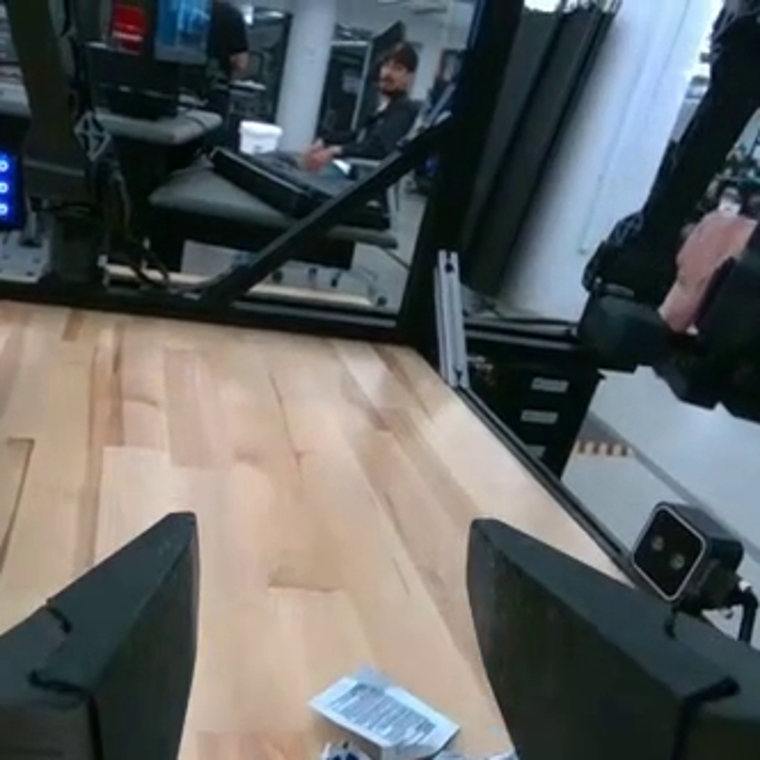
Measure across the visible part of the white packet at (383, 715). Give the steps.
True span: about 4.7 cm
Opposite edges: (340, 681), (431, 754)
Span in pixels = sqrt((431 - 340)^2 + (754 - 681)^2) = 117 px
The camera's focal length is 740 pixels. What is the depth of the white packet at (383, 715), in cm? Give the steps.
Depth = focal length * true span / span in pixels = 740 * 4.7 / 117 = 29.7 cm
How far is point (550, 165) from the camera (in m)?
3.470
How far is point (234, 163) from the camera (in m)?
1.179
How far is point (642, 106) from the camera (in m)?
3.080
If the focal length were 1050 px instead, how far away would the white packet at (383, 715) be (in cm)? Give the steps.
Depth = focal length * true span / span in pixels = 1050 * 4.7 / 117 = 42.2 cm
